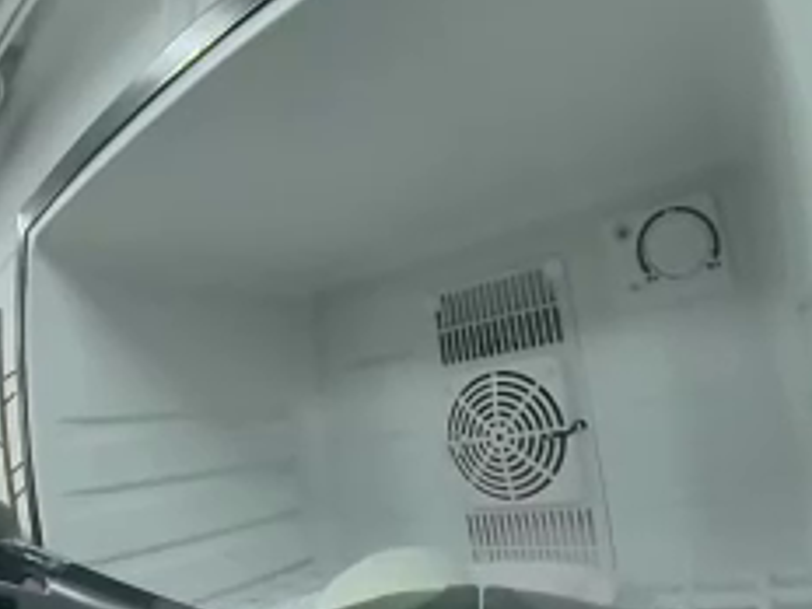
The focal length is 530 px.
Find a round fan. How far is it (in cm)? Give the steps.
Position in the image: (505, 432)
Endpoints: (464, 390), (551, 477)
Apparent span = √((551 - 464)² + (477 - 390)²) = 123 px
Real span ≈ 7.6 cm
Distance from the camera = focal length · real span / apparent span = 530 · 7.6 / 123 = 32.7 cm
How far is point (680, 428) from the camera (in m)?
0.277
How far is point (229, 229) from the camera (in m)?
0.276
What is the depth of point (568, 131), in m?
0.227
